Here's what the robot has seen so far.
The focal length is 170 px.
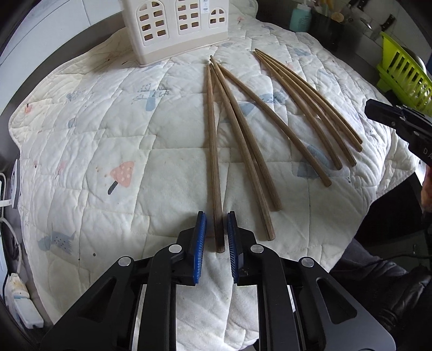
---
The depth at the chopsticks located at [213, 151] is 147 millimetres.
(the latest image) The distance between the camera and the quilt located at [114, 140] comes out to 156 millimetres.
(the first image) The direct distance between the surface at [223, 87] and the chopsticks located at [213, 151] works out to 92 millimetres.
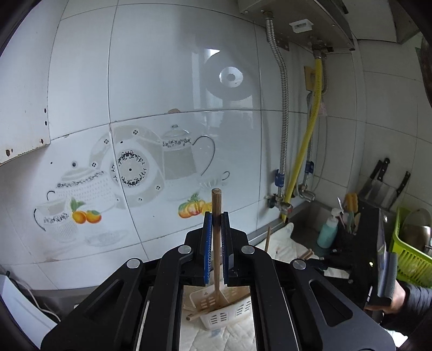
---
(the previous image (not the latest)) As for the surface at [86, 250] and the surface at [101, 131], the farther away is the surface at [101, 131].
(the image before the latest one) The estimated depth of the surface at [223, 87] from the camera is 182 millimetres.
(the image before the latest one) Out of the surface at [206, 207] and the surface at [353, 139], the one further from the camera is the surface at [353, 139].
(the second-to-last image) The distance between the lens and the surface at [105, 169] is 141 millimetres.
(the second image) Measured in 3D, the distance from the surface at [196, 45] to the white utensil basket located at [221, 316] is 557 millimetres.
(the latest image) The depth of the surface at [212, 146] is 340 millimetres.
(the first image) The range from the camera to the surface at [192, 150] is 149 millimetres.
